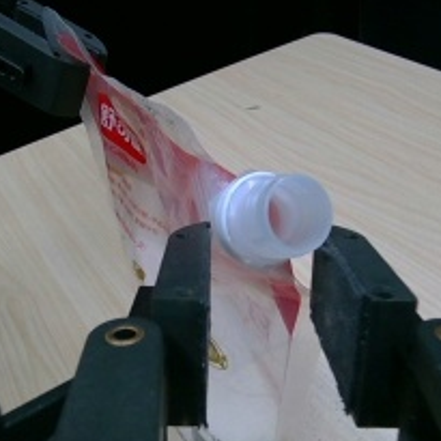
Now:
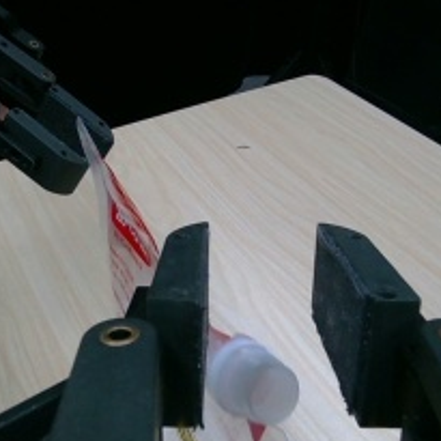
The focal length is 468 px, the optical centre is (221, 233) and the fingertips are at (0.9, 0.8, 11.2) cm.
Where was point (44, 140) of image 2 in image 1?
[29, 41]
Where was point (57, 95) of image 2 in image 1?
[27, 6]
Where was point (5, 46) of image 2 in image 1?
out of view
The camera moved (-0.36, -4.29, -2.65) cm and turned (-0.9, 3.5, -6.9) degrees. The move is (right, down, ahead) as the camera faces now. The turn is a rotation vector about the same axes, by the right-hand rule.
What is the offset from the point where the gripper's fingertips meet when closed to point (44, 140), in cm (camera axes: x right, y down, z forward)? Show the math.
Same point in image 1: (29, 41)
Lens distortion: small
Corrected for the turn = (29, 41) rotated by (0.9, -3.5, 6.9) degrees = (19, 3)
Parallax in y = 3 - 140 = -137 px
Pixels from centre = 3 - 233 = -230 px
Depth = (focal length * move down - pixels from centre * move ahead) / parallax = (468 * (-4.29) - (-230) * (-2.65)) / (-137) = (-2007.72 - 609.5) / (-137) = -2617.22 / (-137) = 19.1 cm
Right of the camera = (x - centre x) * depth / focal length = (44 - 221) * 19.1 / 468 = -7.2 cm
Down from the camera = (y - centre y) * depth / focal length = (140 - 233) * 19.1 / 468 = -3.8 cm
From the fingertips = (right, down, depth) - fingertips = (-7.2, -3.8, 19.1) - (0.9, 0.8, 11.2) = (-8.1, -4.6, 7.9) cm
If I closed now, would that point be between the fingertips? no
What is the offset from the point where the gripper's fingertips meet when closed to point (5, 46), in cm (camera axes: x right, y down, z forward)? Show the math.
Same point in image 1: out of view, so can't triangulate
Depth by eye ~ 22.8 cm
Right of the camera = (x - centre x) * depth / focal length = (5 - 221) * 22.8 / 468 = -10.5 cm
Down from the camera = (y - centre y) * depth / focal length = (46 - 233) * 22.8 / 468 = -9.1 cm
From the fingertips = (right, down, depth) - fingertips = (-10.5, -9.1, 22.8) - (0.9, 0.8, 11.2) = (-11.4, -9.9, 11.6) cm
If I closed now, would that point be between the fingertips? no
